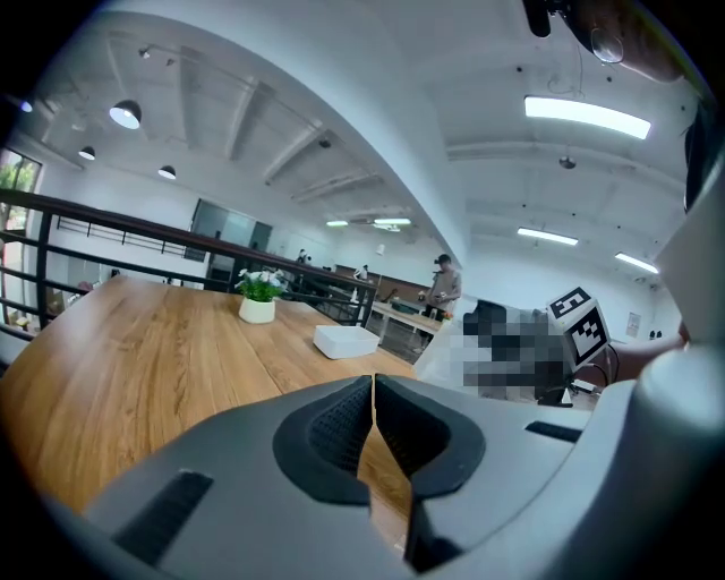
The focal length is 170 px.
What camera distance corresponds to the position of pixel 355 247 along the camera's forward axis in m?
6.685

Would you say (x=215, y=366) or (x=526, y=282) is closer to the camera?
(x=215, y=366)

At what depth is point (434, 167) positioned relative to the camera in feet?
7.159

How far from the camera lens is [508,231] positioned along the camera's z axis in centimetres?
375.6

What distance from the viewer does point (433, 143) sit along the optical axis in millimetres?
2019

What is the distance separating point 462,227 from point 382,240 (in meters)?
2.989

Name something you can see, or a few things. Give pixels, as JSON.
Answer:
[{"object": "white tissue holder", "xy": [346, 341]}]

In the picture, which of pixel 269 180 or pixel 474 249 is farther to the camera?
pixel 269 180

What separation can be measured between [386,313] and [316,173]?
4.592m

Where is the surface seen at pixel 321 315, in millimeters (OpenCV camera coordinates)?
(-262, 153, 939)

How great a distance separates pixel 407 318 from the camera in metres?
2.004

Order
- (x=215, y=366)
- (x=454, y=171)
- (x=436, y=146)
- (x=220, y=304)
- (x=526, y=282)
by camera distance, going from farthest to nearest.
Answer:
(x=526, y=282)
(x=454, y=171)
(x=436, y=146)
(x=220, y=304)
(x=215, y=366)

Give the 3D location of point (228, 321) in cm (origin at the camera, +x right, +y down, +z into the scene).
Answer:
(-46.2, 10.9, 47.3)

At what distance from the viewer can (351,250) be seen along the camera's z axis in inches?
265.79

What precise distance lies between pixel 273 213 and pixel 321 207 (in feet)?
6.275

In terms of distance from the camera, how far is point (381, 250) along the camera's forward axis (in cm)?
187.1

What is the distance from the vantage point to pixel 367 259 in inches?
248.89

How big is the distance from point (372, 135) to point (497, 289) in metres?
4.656
